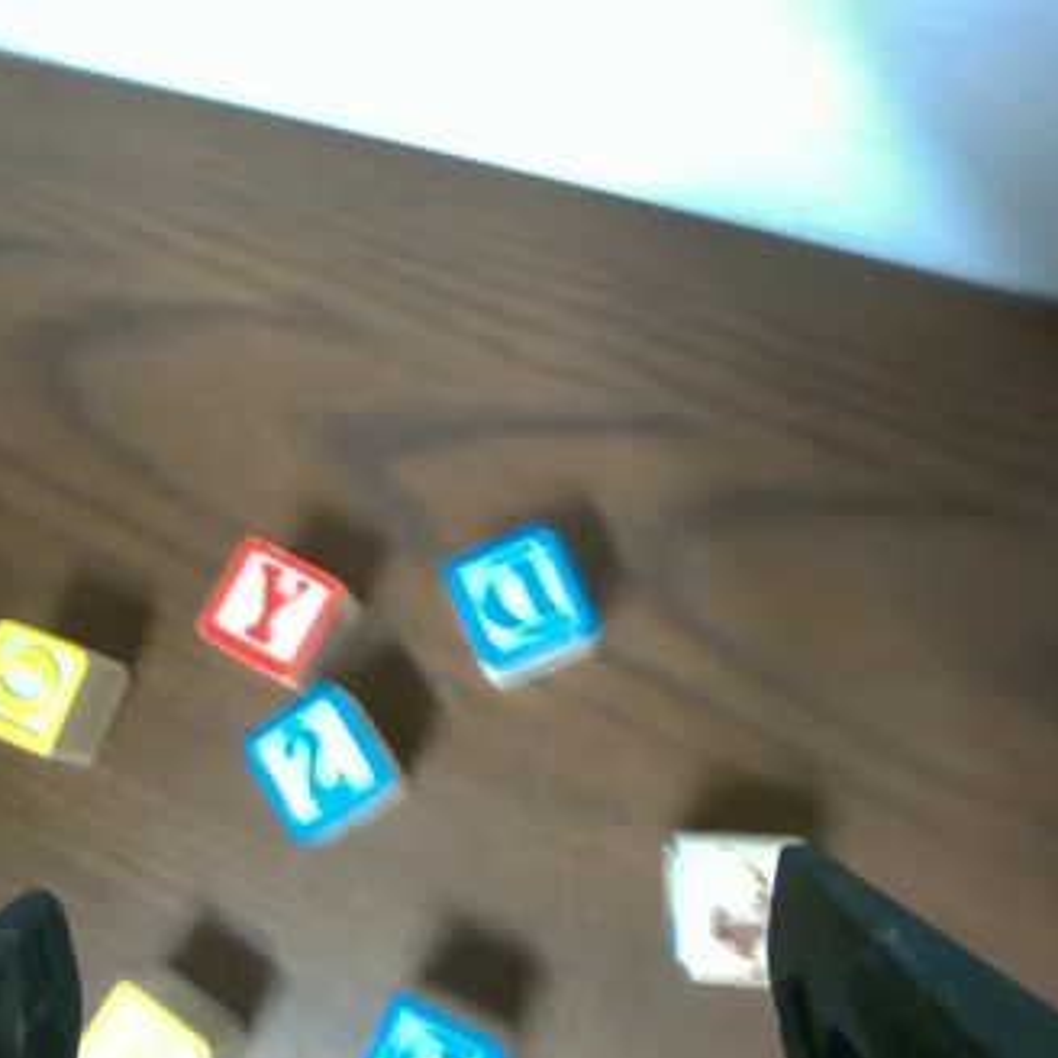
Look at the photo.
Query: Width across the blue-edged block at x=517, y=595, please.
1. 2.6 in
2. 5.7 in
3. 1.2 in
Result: 3
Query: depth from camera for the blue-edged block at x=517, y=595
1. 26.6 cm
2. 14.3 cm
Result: 1
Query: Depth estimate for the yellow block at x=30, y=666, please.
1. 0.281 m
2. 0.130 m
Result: 1
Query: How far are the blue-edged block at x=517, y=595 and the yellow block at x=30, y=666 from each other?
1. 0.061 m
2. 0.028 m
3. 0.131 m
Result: 3
